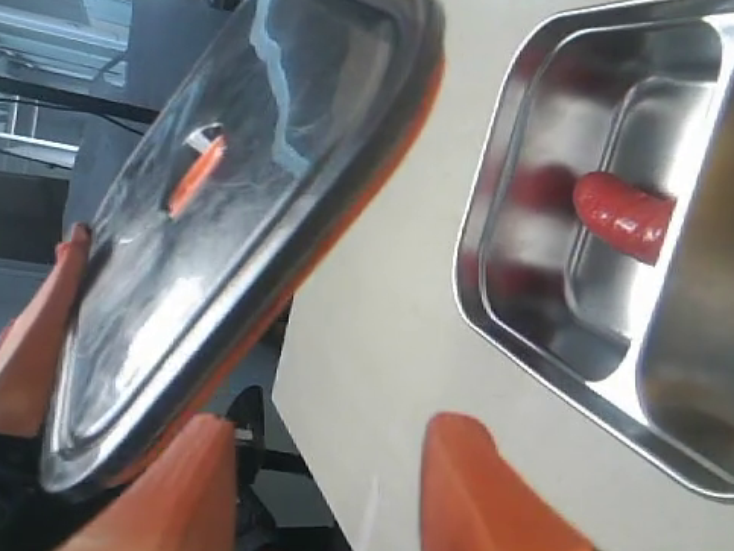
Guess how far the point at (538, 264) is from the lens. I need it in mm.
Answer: 397
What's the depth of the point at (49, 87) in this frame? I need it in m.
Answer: 1.39
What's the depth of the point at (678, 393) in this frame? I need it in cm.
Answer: 28
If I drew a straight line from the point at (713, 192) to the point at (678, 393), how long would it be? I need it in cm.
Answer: 7
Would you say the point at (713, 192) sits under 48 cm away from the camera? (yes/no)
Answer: yes
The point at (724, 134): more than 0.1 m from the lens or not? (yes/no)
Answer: yes
